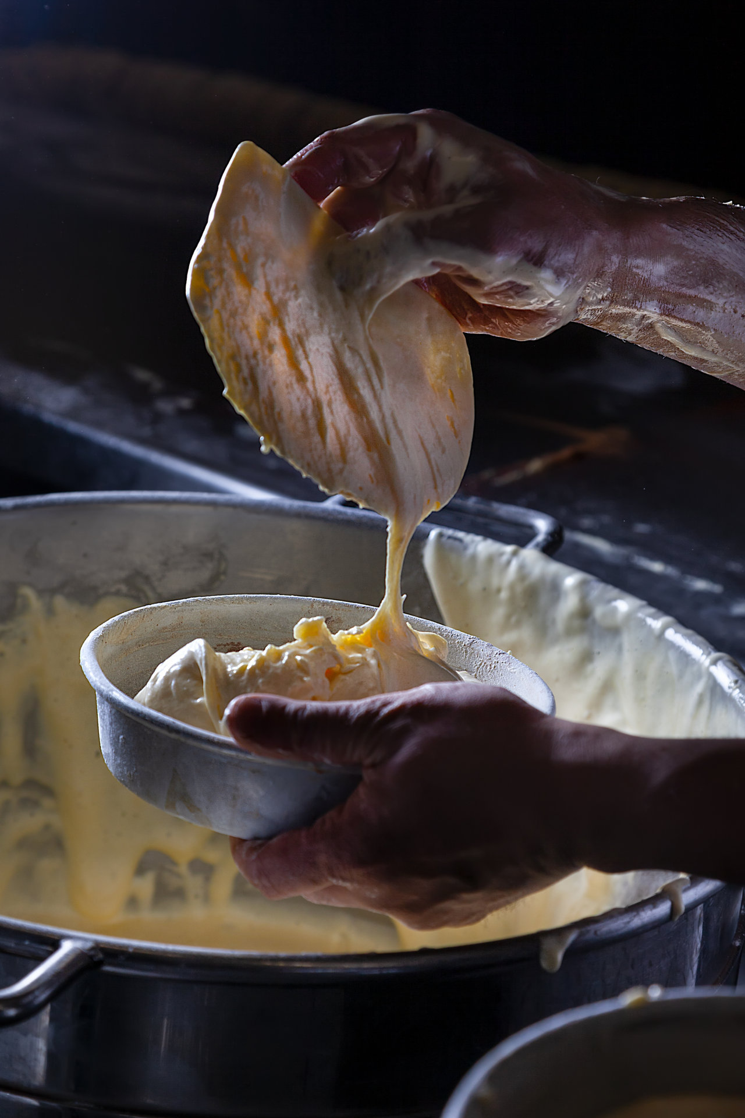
the metal bowl near 215,758 size along longest axis:
7 inches.
camera depth of the pot handle near 488,517:
39 inches.
the pot handle near 488,517 length estimate:
5 inches.
